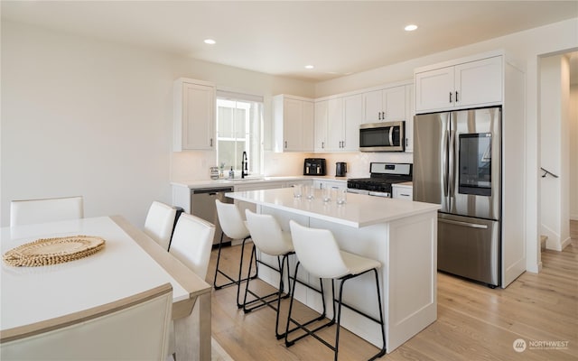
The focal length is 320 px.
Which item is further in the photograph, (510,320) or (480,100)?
(480,100)

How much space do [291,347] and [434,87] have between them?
3.00 metres

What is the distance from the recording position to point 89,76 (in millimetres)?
3738

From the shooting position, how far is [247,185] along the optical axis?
4582mm

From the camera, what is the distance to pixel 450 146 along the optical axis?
128 inches

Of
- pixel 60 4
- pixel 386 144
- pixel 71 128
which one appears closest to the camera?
pixel 60 4

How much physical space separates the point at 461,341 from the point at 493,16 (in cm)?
301

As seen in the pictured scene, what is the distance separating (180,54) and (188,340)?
4056 mm

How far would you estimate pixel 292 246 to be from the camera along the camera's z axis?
7.63 feet

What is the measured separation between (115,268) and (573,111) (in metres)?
7.92

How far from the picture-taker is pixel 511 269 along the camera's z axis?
319 centimetres

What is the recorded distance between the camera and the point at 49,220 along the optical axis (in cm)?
247

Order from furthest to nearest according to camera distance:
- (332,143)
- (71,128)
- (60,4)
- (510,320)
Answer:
(332,143), (71,128), (60,4), (510,320)

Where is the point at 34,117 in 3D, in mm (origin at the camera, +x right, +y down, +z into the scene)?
(-2752, -679, 3422)

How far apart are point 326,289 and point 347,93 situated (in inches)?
135

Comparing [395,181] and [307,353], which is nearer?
[307,353]

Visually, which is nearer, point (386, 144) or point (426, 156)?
point (426, 156)

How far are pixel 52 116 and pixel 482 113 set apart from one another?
4535 millimetres

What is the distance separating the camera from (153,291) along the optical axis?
0.80m

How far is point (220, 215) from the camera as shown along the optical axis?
9.05 feet

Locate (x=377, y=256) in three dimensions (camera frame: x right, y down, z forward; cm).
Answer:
(59, 50, 209)

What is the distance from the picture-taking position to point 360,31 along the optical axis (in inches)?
138

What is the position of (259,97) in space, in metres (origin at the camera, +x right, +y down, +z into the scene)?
(-0.49, -1.38, 5.28)
